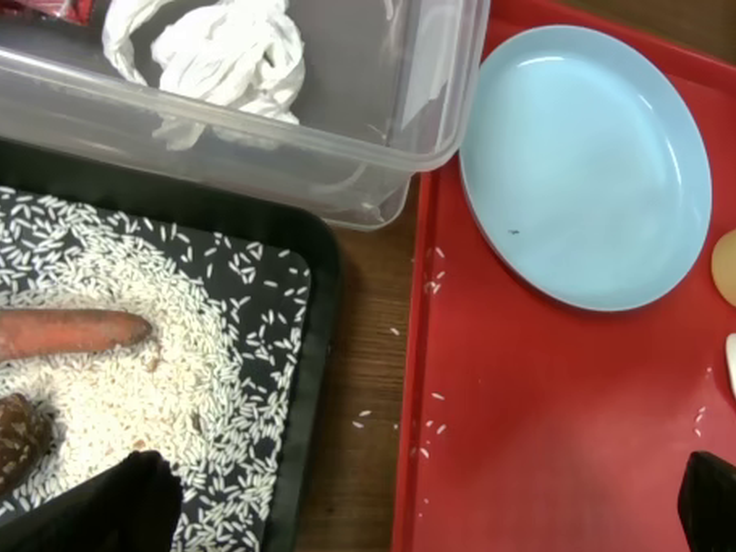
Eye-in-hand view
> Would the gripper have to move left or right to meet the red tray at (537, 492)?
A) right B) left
A) right
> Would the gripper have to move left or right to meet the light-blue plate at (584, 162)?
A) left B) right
B) right
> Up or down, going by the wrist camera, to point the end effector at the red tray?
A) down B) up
A) down
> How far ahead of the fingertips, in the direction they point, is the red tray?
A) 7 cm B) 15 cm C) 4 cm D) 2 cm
B) 15 cm
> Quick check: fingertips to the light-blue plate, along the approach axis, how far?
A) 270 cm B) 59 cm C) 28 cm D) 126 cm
C) 28 cm
